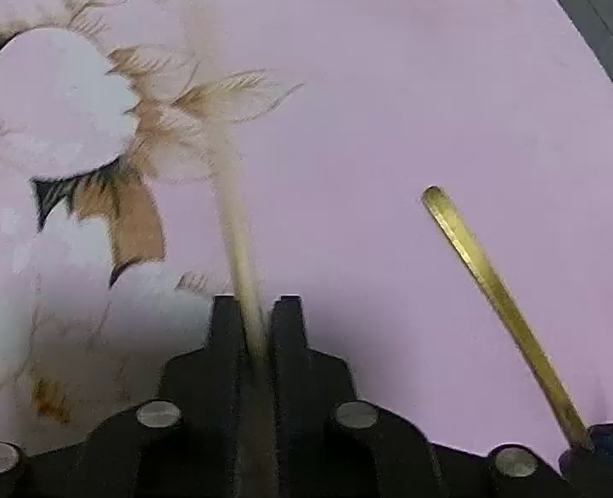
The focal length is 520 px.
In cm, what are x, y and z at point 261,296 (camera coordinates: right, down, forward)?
(-1.1, 1.2, 12.8)

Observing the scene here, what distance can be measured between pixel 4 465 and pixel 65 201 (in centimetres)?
7.4

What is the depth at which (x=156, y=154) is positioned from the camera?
13.3cm

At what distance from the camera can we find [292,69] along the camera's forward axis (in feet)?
0.52

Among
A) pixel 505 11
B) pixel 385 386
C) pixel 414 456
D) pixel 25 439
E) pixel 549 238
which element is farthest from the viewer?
pixel 505 11

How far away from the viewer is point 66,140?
12.5cm

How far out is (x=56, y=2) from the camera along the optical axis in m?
0.14

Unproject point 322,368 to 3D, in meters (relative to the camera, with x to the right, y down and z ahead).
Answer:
(0.003, 0.023, 0.098)

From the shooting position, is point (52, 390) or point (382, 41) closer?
point (52, 390)

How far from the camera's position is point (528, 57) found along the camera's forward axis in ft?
0.65

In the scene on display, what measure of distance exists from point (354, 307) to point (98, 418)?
0.07 m

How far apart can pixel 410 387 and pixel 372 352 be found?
0.54 inches

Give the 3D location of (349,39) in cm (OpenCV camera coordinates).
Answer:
(1.6, -7.2, 17.0)

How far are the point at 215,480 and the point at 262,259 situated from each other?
0.227 feet

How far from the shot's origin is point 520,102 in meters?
0.18

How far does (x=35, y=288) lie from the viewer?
0.11 metres

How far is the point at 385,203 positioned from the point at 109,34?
0.10 meters

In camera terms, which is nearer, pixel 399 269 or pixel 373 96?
pixel 399 269

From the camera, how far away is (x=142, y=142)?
133 millimetres

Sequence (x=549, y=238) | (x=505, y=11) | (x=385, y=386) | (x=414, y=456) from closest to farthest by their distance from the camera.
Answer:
(x=414, y=456), (x=385, y=386), (x=549, y=238), (x=505, y=11)

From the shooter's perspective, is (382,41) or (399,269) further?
(382,41)

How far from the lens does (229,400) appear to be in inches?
3.40

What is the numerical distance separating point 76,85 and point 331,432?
114 mm
